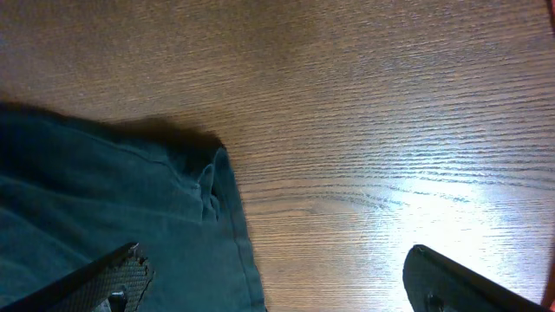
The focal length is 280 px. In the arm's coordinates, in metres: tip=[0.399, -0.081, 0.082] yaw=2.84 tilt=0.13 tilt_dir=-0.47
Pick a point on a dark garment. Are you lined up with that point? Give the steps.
Dark garment: pixel (102, 191)
Where the gripper would land: (293, 153)
Error right in the picture ≈ -0.144 m
Error up in the picture ≈ -0.039 m
Picture right, in the arm's axes = (cos(yaw), sin(yaw)) = (cos(2.84), sin(2.84)) = (-0.955, 0.297)
Picture up, in the arm's axes = (-sin(yaw), cos(yaw)) = (-0.297, -0.955)
Move = error right * picture right + error up * picture up = -0.144 * (-0.955, 0.297) + (-0.039) * (-0.297, -0.955) = (0.149, -0.006) m
Target = tip + move = (0.399, -0.081) + (0.149, -0.006) = (0.548, -0.087) m
Distance to move = sqrt(0.149^2 + (-0.006)^2) = 0.149 m
Lined up (within 0.02 m)? 0.149 >= 0.02, so no
